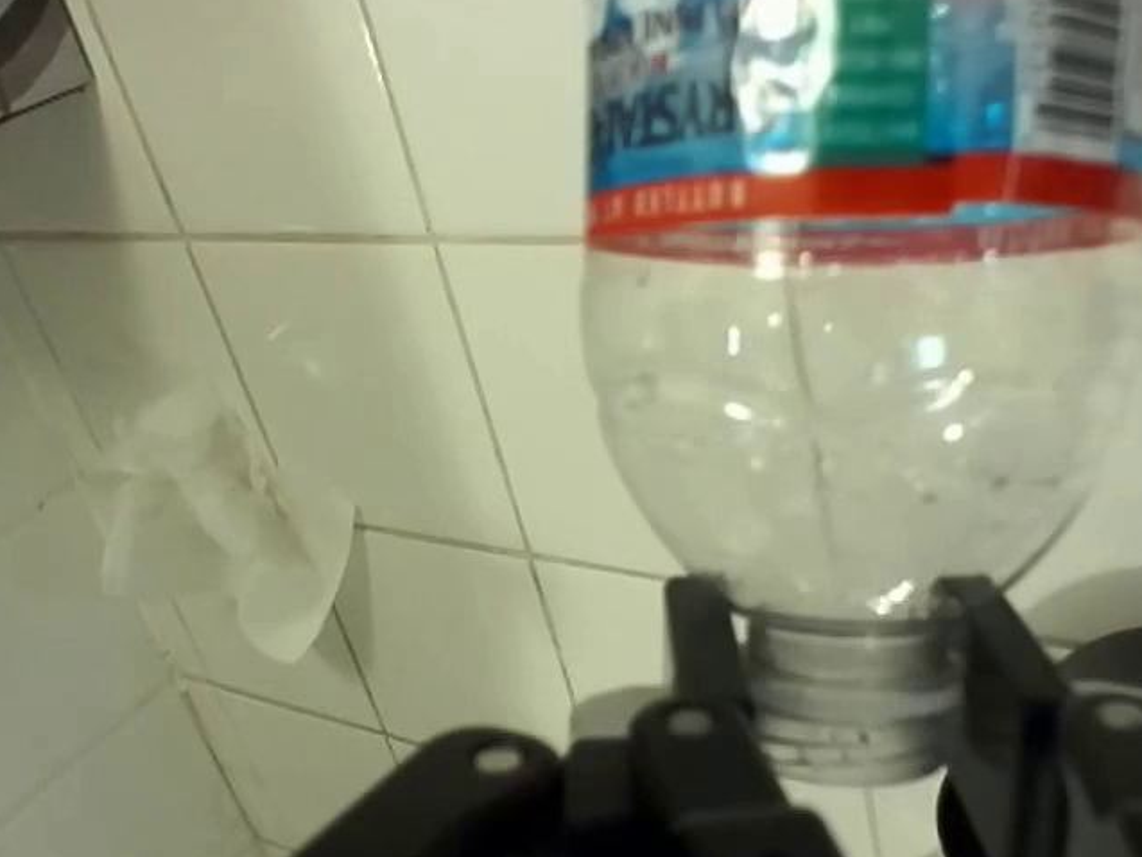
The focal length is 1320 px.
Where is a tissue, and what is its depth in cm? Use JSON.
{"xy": [230, 524], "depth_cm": 47.1}
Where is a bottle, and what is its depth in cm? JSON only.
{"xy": [875, 4], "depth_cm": 11.5}
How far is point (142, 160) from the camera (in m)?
0.43
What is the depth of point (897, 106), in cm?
11.7
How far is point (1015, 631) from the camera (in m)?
0.15
